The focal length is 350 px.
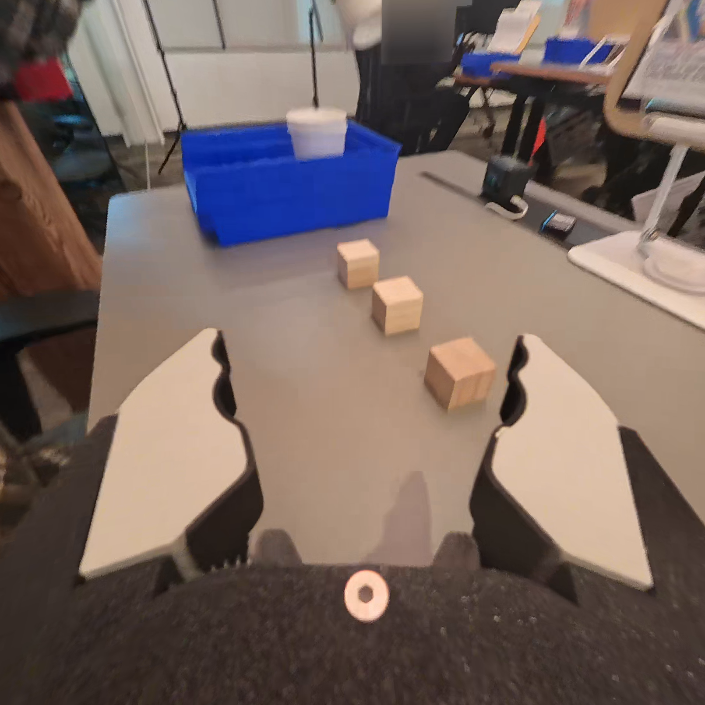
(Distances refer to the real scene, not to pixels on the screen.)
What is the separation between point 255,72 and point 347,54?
1.184 meters

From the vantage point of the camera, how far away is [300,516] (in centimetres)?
22.8

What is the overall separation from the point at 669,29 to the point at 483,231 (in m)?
0.266

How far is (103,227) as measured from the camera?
2119 millimetres

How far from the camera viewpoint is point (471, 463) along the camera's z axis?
25.0cm

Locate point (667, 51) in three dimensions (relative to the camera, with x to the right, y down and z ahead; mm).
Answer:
(327, -309, 347)

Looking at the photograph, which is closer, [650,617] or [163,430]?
[650,617]

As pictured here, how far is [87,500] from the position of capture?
0.067 m

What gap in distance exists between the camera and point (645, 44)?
36.1 centimetres

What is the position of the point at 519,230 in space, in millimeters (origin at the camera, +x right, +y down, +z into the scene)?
(263, -189, 535)

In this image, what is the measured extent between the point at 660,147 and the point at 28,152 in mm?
2234

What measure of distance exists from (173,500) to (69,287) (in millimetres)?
864

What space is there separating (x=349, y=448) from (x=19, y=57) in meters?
0.439

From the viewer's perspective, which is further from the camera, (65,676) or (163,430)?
(163,430)

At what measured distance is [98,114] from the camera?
3.888m

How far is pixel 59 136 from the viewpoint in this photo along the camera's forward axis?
2.124m

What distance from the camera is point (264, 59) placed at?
13.809 ft

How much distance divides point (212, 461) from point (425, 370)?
0.264 meters

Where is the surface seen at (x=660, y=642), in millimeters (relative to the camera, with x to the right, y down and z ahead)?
(43, 40, 46)

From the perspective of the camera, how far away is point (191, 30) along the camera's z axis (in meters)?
3.853
